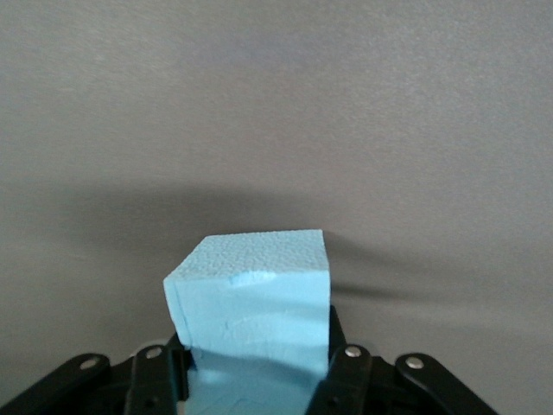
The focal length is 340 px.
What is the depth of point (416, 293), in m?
0.175
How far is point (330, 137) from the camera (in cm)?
16.4
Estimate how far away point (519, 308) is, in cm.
17.3
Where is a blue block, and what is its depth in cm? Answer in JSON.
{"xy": [248, 296], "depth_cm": 10.8}
